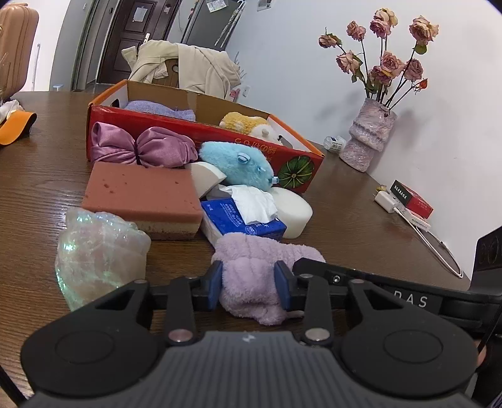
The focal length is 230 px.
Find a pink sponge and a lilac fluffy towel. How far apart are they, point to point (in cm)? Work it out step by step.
Pink sponge: pixel (141, 191), depth ≈ 17.8 cm
Lilac fluffy towel: pixel (251, 251), depth ≈ 15.1 cm
Offset across the image ≈ 10.0 cm
Depth offset = 17.8 - 15.1 = 2.7 cm
Total distance = sqrt(offset across the image^2 + depth offset^2) = sqrt(10.0^2 + 2.7^2) = 10.4 cm
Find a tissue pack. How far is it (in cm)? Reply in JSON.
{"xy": [241, 216], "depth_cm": 21.0}
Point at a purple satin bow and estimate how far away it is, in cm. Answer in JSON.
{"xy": [141, 147], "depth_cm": 20.7}
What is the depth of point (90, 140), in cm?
21.3
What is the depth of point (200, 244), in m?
0.201
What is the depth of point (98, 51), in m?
2.790
